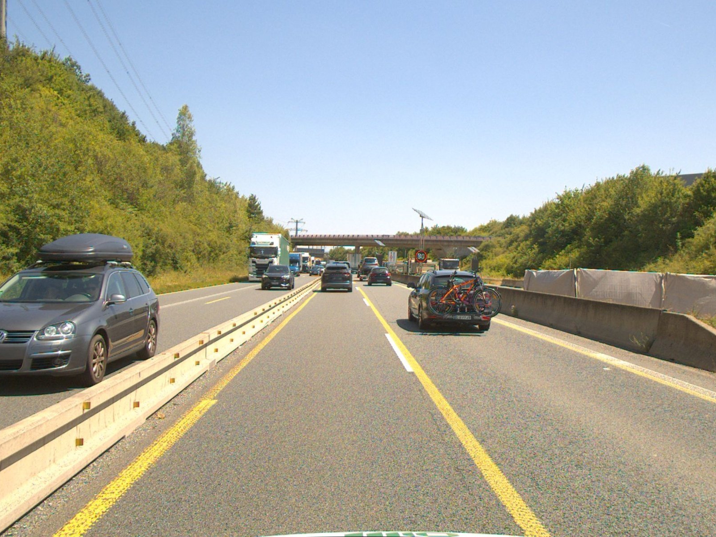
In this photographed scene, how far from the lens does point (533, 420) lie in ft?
24.2

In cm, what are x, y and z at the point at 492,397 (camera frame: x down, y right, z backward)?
(146, 160, -857)

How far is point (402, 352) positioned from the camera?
1278cm

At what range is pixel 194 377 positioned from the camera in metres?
9.08

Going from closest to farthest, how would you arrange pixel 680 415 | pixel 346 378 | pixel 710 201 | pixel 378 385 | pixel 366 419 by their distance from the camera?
pixel 366 419
pixel 680 415
pixel 378 385
pixel 346 378
pixel 710 201

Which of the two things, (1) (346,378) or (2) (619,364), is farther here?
(2) (619,364)

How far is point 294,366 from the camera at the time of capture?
433 inches

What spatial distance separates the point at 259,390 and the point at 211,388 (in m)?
0.64

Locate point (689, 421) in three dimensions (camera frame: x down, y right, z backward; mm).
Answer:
(1508, 3427, -7456)

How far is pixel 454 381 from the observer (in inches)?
384

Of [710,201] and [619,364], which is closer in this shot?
[619,364]

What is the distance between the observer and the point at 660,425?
7.14m

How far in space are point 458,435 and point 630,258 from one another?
75.9 m

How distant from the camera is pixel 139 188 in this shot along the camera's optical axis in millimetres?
51232

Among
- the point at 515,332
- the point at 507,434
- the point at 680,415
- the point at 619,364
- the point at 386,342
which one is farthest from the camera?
the point at 515,332

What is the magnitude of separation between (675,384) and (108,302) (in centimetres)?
827

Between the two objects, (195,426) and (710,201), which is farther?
(710,201)

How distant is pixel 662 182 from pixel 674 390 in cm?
7143

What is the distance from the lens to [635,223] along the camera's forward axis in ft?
256

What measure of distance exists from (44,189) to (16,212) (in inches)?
158

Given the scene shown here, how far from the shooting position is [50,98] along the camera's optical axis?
170 ft

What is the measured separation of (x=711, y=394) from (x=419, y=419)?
4176mm

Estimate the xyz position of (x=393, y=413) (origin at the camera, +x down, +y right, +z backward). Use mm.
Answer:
(1440, 371, -7537)
